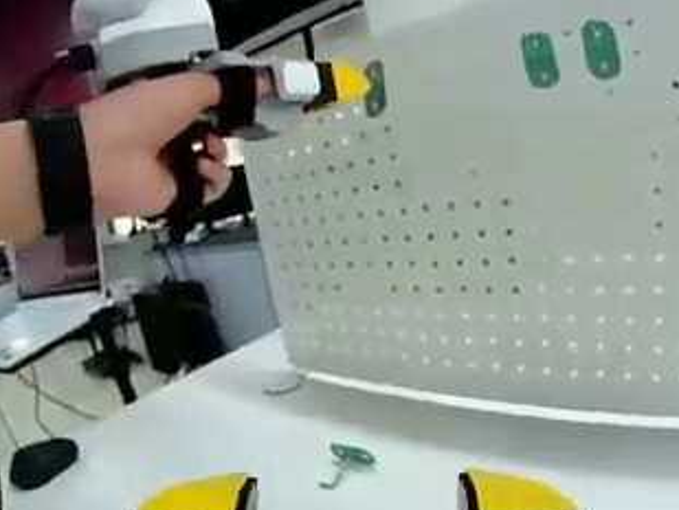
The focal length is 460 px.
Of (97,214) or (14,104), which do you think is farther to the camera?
(14,104)

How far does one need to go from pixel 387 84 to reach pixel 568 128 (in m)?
0.170

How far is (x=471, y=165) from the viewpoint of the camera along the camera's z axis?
0.377 meters

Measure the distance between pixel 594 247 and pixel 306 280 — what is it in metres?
0.327

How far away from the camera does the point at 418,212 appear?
1.391 ft

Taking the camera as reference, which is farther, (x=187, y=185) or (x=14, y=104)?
(x=14, y=104)

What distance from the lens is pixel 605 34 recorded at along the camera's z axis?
0.273 m

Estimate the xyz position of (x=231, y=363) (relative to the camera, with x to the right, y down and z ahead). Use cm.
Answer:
(-16.7, 16.8, 69.3)

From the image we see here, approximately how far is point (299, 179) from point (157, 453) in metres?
0.347

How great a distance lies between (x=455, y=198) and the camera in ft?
1.297

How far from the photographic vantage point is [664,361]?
30.4cm

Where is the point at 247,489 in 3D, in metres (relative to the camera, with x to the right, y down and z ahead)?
(-0.021, 0.051, 0.091)

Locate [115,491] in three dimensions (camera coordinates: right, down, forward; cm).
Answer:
(-22.8, 23.6, 38.5)

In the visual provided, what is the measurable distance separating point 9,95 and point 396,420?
0.822 meters

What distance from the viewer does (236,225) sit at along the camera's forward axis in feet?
10.047

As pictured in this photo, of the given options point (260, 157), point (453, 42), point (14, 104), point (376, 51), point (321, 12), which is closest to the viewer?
point (453, 42)

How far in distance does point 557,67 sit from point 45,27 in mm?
776

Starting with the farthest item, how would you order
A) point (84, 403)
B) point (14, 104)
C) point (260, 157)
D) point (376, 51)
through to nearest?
point (84, 403), point (14, 104), point (260, 157), point (376, 51)

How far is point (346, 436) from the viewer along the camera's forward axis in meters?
0.439

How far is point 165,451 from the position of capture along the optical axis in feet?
1.500

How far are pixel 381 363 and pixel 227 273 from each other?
208.6cm

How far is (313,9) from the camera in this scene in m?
3.805

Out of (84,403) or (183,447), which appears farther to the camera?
(84,403)
